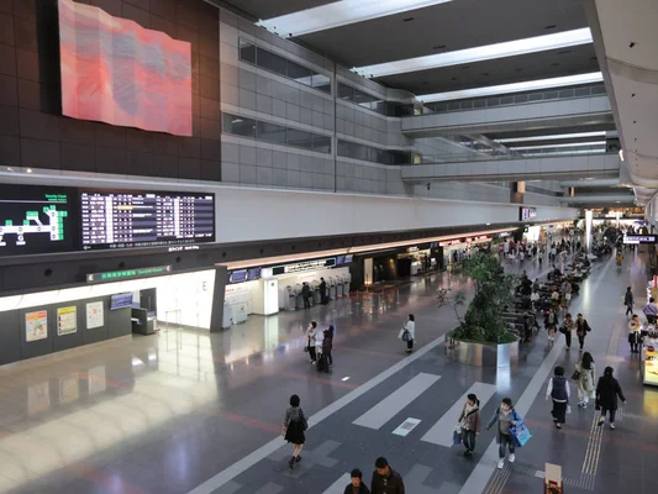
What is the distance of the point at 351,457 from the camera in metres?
8.19

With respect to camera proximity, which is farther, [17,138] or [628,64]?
[17,138]

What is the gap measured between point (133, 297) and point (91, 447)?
10145 mm

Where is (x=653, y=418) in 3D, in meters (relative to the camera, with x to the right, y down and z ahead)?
(6.69, 3.52, 9.79)

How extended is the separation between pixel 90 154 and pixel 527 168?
69.4ft

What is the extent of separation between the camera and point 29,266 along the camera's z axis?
10.8 m

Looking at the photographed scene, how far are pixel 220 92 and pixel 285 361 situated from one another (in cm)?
931

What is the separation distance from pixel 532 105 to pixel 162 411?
901 inches

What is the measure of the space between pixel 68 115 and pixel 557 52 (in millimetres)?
21738

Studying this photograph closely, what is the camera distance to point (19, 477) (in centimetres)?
763

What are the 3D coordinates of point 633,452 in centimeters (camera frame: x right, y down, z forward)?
(531, 358, 828)

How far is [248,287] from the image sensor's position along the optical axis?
20139 mm

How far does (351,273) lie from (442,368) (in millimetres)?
14147

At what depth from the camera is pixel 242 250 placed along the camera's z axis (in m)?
16.9

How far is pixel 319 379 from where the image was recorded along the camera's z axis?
12267mm

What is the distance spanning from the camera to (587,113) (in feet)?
76.6

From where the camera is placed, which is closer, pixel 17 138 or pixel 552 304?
pixel 17 138

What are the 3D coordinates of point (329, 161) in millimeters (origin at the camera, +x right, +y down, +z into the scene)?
(3, -4077, 22656)

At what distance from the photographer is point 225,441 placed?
346 inches

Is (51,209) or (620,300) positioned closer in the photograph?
(51,209)

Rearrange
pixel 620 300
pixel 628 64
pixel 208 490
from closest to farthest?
pixel 628 64
pixel 208 490
pixel 620 300

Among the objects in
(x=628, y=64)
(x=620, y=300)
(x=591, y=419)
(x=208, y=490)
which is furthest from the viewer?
(x=620, y=300)

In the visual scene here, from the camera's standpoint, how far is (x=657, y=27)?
3.23m
